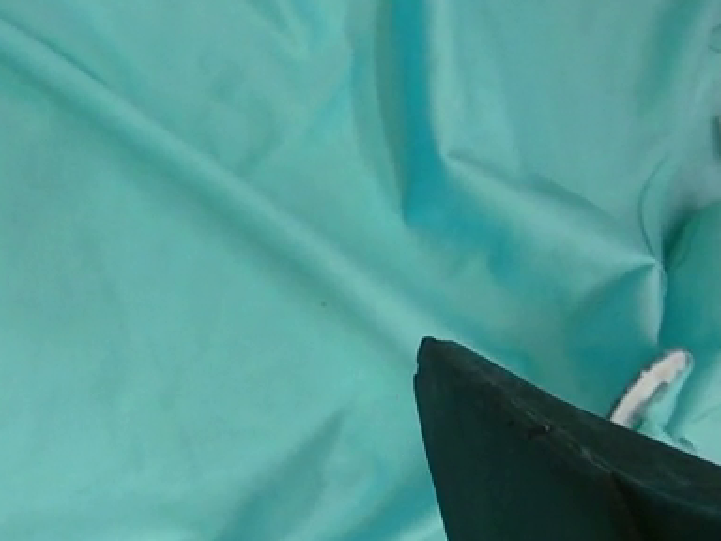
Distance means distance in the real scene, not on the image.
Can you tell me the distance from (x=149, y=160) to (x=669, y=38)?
0.904 feet

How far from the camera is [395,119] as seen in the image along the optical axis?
368 millimetres

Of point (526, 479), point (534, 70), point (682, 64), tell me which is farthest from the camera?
point (682, 64)

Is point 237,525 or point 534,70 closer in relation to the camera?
point 237,525

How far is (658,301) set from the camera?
35.9 centimetres

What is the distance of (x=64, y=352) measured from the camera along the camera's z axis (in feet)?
1.018

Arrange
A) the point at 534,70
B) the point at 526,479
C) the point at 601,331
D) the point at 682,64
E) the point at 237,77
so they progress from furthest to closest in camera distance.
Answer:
the point at 682,64
the point at 534,70
the point at 601,331
the point at 237,77
the point at 526,479

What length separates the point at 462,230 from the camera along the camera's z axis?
370 mm

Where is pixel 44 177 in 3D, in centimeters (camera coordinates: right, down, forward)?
(-12.4, -3.7, 30.2)

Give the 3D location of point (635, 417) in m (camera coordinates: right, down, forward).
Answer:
(0.106, 0.058, 0.350)

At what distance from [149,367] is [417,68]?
0.168m

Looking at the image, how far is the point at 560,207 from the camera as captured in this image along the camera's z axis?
0.363 metres

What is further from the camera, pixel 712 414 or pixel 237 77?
pixel 712 414

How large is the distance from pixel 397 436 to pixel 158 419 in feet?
0.366

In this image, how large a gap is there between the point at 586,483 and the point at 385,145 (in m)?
0.293

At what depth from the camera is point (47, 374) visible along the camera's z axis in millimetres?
308

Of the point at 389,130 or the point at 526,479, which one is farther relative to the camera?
the point at 389,130

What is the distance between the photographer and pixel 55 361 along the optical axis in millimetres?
308

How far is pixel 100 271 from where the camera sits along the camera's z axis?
31.5 centimetres

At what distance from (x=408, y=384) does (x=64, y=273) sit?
164mm

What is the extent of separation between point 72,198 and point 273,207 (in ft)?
0.278

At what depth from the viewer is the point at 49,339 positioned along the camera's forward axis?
1.006ft

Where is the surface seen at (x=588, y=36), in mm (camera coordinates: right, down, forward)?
(108, -114, 418)
